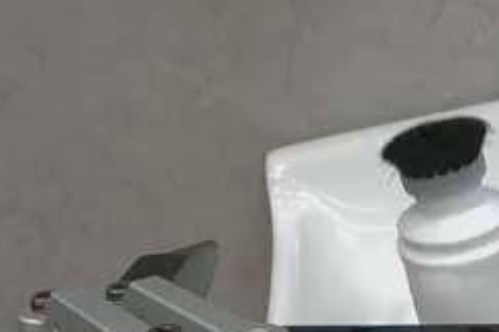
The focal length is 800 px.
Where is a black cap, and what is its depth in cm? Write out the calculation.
Location: (436, 147)
Endpoints: (386, 158), (484, 139)
Span in the image = √((484 − 386)² + (158 − 139)²) = 100 px
Actual span ≈ 3.2 cm
Distance from the camera = focal length × actual span ÷ span in the image = 800 × 3.2 ÷ 100 = 25.6 cm
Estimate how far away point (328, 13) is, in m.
0.459
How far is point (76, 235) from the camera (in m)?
0.497
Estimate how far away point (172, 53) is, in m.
0.464
